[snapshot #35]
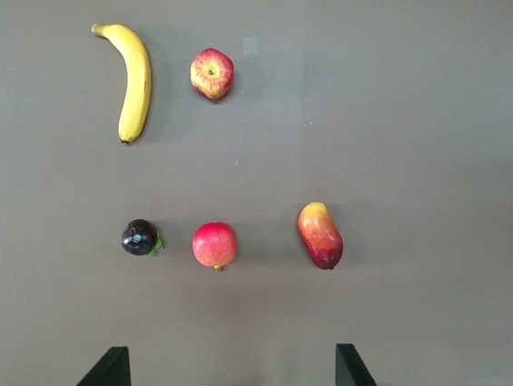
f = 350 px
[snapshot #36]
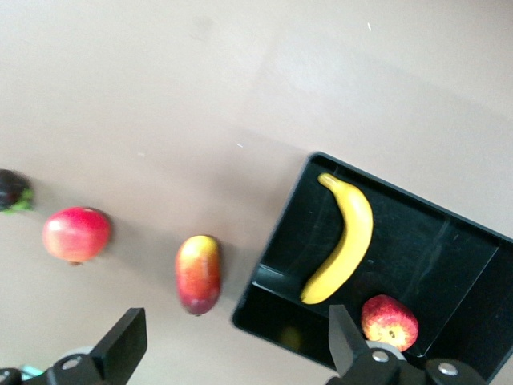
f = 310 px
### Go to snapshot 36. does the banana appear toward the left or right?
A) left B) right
B

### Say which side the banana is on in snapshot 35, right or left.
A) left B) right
A

